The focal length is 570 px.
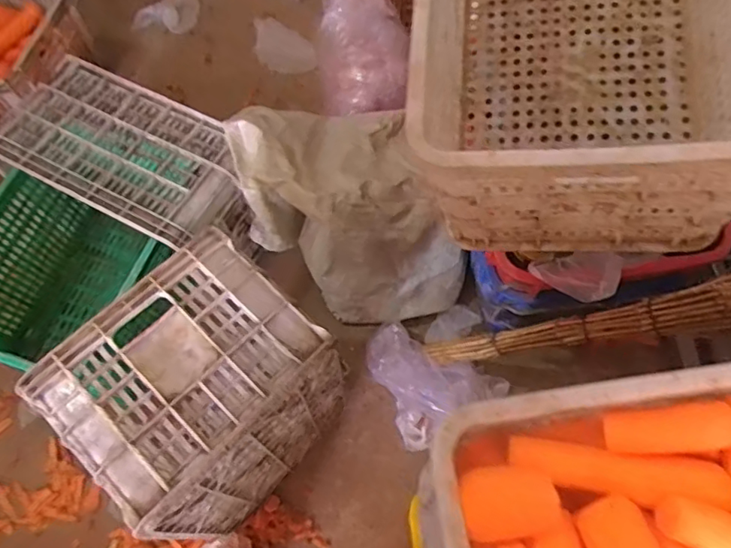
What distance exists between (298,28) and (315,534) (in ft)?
4.440

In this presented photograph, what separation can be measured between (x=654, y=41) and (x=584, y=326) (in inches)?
17.90

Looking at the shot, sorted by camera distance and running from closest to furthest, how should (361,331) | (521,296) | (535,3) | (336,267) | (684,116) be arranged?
(684,116), (535,3), (521,296), (336,267), (361,331)

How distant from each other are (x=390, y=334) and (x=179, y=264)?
19.62 inches

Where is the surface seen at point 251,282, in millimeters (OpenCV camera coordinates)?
(-159, 12, 804)

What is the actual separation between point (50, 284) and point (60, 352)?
0.613 metres

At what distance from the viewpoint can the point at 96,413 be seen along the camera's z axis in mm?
744

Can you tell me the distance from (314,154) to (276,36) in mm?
629

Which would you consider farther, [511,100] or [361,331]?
[361,331]

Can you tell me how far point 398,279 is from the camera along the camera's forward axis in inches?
46.31

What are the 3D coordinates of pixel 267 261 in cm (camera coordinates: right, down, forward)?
(-22.7, -3.0, 132.4)

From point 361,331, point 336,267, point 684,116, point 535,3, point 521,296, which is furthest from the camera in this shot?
point 361,331

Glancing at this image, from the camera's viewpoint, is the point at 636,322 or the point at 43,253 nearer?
the point at 636,322

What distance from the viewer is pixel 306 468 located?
1.182 meters

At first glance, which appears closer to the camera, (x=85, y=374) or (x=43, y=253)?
(x=85, y=374)

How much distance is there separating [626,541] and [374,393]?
2.984ft

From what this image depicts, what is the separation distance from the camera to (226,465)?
0.756 meters

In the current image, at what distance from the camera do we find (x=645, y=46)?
0.759m

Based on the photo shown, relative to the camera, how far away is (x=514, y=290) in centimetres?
102.5

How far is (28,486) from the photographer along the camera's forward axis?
45.48 inches

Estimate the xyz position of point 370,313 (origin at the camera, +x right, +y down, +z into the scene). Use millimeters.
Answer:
(11, 85, 1229)

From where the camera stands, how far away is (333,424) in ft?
4.014

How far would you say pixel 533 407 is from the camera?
0.423 meters
